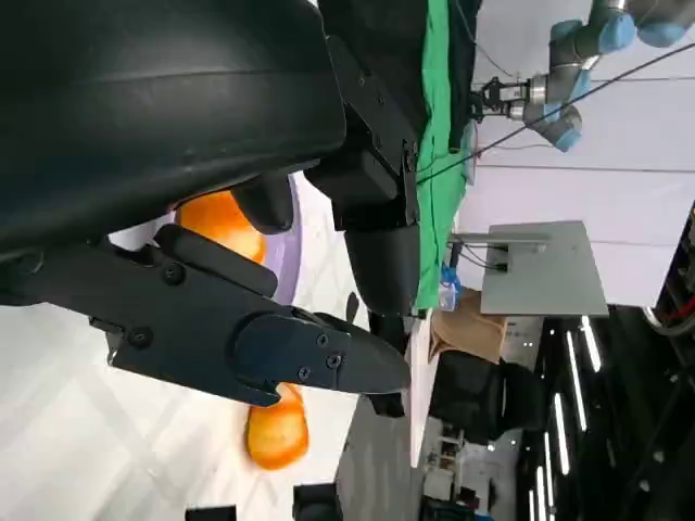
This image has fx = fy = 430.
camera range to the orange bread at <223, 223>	0.9 feet
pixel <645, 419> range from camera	13.2 feet
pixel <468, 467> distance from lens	18.5 feet
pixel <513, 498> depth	17.3 feet
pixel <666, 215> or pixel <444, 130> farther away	pixel <666, 215>
